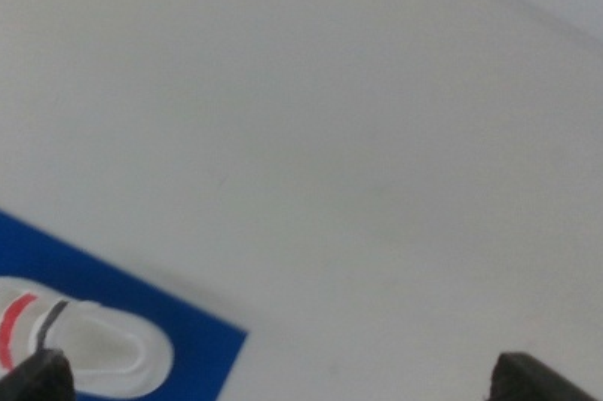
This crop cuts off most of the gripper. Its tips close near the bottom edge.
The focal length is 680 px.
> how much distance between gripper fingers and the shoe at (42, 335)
283mm.
